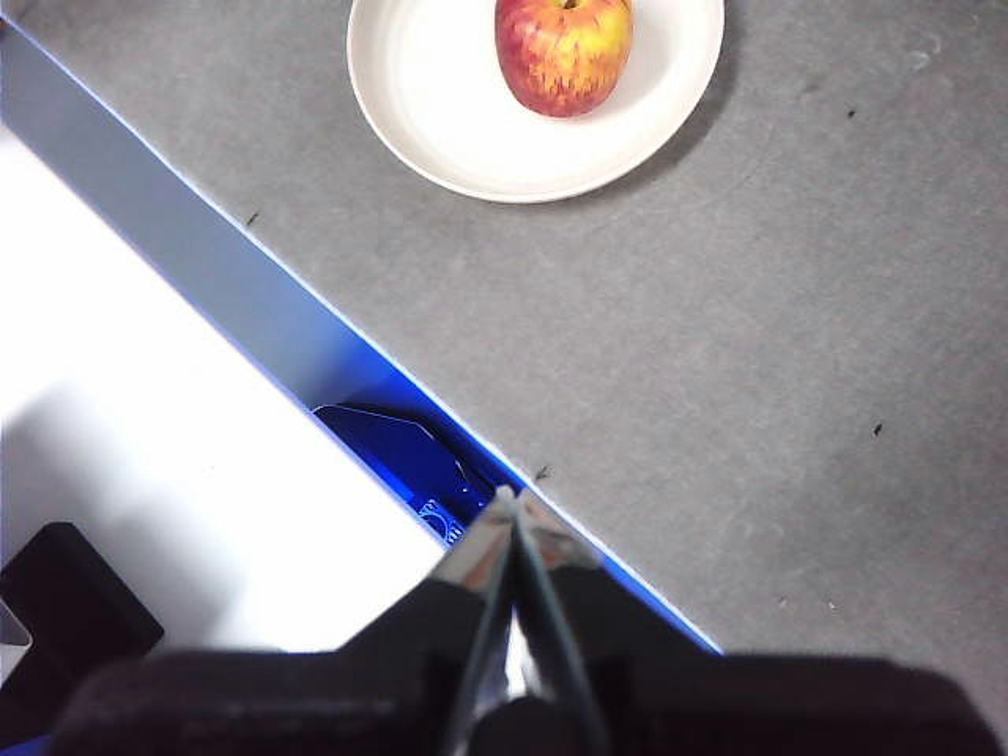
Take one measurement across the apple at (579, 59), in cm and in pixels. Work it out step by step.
Physical span ~ 6.3 cm
Edges: (498, 59), (627, 59)
Span in the image = 627 - 498 = 129 px
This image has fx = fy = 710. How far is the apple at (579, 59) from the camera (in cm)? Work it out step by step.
Distance = focal length * physical span / span in the image = 710 * 6.3 / 129 = 34.7 cm
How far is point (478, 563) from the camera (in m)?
0.101
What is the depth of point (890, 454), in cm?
33.7
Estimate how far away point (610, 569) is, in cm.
34.6
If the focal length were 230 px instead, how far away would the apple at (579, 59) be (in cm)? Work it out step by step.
Distance = focal length * physical span / span in the image = 230 * 6.3 / 129 = 11.2 cm
